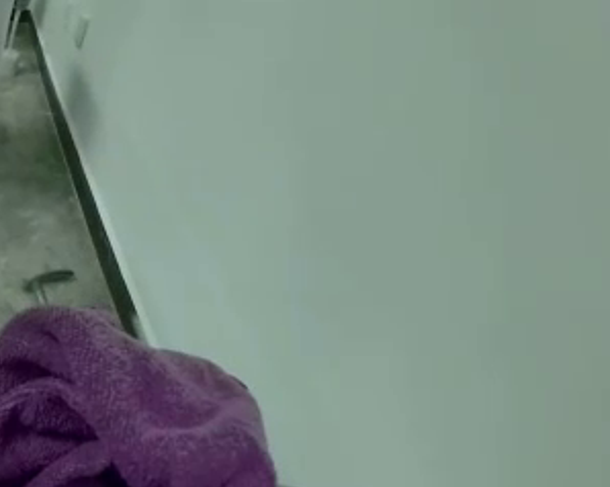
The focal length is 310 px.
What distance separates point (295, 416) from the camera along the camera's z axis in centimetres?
36.5

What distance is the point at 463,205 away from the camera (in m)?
0.282

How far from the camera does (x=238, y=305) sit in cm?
42.4

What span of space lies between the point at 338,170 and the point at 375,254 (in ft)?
0.310

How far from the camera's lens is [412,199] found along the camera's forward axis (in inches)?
12.05

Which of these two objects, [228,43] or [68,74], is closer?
[228,43]

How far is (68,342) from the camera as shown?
0.069m

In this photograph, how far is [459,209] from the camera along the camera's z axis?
0.929 ft

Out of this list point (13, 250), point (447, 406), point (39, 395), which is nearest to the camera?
point (39, 395)

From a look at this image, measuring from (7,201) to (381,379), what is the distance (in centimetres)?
94.9

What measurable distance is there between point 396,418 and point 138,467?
30.0 cm

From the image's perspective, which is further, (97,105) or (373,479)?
(97,105)

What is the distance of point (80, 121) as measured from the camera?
77.1 cm

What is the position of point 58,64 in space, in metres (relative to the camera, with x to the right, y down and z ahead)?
(-0.844, -0.759, 0.907)

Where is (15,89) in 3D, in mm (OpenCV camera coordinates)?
(-1092, -744, 905)

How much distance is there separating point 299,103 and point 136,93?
1.371 ft

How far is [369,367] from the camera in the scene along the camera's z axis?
0.320 m
